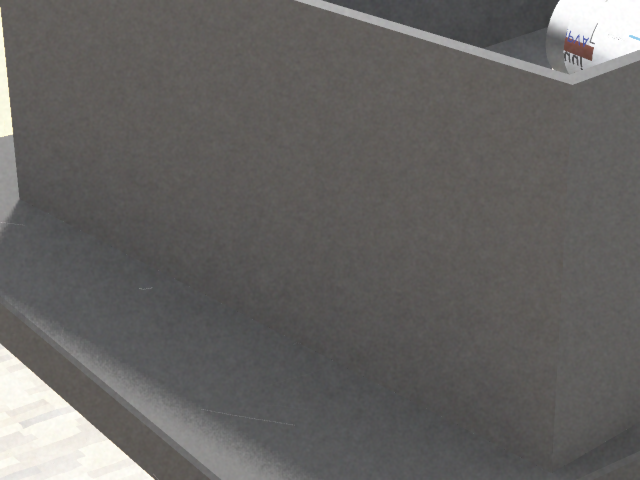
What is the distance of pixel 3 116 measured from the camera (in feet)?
7.794

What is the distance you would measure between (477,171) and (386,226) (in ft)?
0.217

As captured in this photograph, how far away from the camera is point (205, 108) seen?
781 millimetres

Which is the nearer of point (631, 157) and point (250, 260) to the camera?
point (631, 157)

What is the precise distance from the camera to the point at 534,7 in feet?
3.936

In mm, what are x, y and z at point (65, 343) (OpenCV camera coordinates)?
(-122, 50, 784)

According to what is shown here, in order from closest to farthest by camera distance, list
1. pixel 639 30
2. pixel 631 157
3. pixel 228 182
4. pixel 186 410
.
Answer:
pixel 631 157
pixel 186 410
pixel 228 182
pixel 639 30

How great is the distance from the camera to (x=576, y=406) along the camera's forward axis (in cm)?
67.3

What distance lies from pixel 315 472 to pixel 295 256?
0.403 ft

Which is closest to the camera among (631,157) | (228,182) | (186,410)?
(631,157)

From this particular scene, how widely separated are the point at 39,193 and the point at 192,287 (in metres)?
0.139

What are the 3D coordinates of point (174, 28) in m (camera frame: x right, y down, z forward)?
(-0.070, -0.101, 0.780)

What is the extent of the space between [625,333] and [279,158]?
0.179 metres

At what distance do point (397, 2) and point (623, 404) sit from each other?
469 millimetres

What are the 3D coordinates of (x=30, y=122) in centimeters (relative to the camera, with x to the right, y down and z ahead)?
(-16.1, -6.6, 90.9)

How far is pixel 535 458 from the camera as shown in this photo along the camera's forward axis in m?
0.680

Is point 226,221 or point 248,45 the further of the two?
point 226,221

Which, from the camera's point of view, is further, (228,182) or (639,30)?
(639,30)

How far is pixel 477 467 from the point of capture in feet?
2.231

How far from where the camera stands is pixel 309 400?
0.732 metres

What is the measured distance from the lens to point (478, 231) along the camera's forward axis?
2.181ft

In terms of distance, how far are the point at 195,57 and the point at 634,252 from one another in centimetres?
23.5

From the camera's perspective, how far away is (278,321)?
0.788 meters
